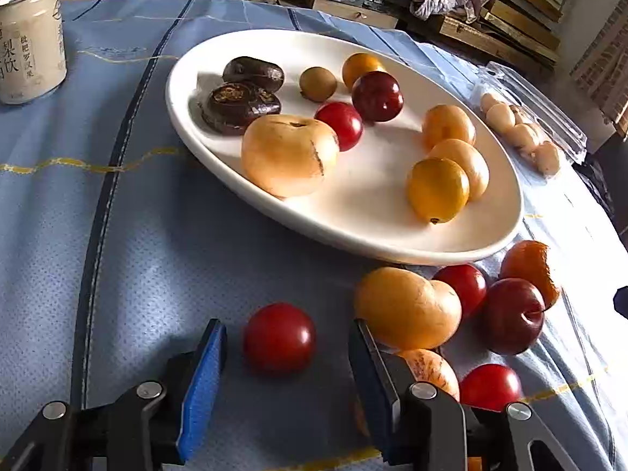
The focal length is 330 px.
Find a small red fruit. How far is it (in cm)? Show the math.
Pixel: (278, 337)
Edges: (243, 339), (316, 339)
Span in pixels = 316 - 243 = 73 px
Physical span ≈ 2.6 cm
Depth = focal length * physical span / span in pixels = 330 * 2.6 / 73 = 11.8 cm
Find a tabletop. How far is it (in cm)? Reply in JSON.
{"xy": [18, 254], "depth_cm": 11.9}
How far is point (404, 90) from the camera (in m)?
0.28
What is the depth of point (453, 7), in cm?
93.0
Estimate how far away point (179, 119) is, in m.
0.14
